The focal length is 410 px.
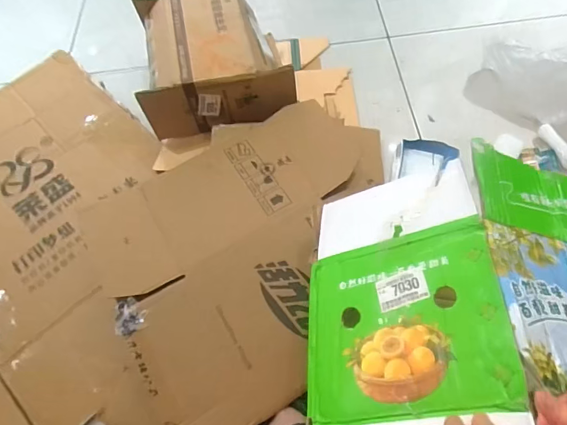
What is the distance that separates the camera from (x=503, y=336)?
1.223ft

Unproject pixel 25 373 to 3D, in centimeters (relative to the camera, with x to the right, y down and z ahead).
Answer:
(-38.7, 24.4, 69.1)

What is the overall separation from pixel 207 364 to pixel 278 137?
40.0 cm

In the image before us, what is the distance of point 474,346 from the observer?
385mm

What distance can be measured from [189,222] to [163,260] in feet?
0.231

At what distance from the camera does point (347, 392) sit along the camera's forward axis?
1.418 feet

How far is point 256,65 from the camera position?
0.782m

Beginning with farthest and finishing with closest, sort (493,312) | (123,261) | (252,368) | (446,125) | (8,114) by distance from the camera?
(8,114), (446,125), (123,261), (252,368), (493,312)

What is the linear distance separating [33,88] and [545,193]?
105.0 centimetres

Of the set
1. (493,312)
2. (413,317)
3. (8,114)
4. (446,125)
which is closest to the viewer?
(493,312)

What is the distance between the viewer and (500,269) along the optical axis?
0.403 metres

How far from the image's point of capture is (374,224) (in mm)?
554

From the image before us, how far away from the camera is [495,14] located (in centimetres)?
101.9

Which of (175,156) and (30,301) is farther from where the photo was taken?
(175,156)

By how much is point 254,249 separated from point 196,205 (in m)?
0.129

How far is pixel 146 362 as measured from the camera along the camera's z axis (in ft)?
1.994

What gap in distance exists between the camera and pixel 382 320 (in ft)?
1.474

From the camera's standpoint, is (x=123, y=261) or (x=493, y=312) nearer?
(x=493, y=312)

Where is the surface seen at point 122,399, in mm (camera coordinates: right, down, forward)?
(-225, 266, 633)

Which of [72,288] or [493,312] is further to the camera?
[72,288]

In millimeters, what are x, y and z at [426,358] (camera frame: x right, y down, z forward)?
(143, 146, 405)

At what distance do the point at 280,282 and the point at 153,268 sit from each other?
0.641 ft

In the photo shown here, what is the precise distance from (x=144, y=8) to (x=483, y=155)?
79.8 centimetres
